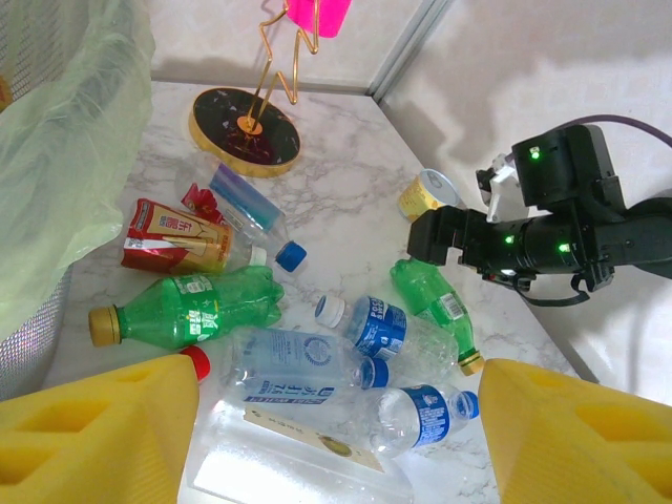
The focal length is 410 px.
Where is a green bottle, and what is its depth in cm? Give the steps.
Location: (181, 312)
Edges: (90, 333), (280, 286)
Apparent size = √((280 − 90)² + (333 − 286)²) = 196 px
True size ≈ 16.1 cm
Distance = focal length × true size / apparent size = 410 × 16.1 / 196 = 33.7 cm
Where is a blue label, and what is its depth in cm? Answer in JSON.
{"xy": [427, 399], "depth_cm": 39.5}
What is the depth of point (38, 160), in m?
0.097
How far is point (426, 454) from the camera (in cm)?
42.8
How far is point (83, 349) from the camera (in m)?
0.328
